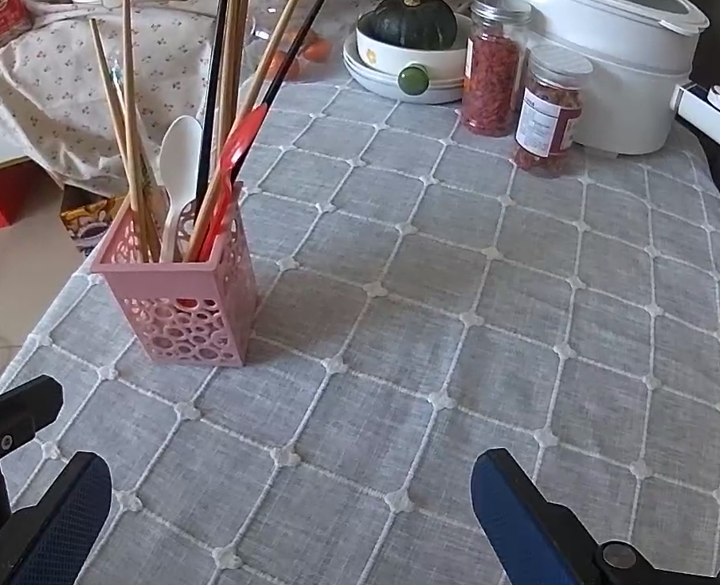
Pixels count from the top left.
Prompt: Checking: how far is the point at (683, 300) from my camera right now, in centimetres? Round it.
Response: about 35 centimetres

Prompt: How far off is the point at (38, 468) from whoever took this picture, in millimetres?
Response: about 255 millimetres

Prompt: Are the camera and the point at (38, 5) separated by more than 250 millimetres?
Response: yep

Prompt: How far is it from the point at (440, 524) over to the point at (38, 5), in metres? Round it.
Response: about 0.88 metres

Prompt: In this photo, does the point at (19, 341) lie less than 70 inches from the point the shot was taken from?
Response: yep

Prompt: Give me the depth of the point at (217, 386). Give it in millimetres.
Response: about 304 millimetres

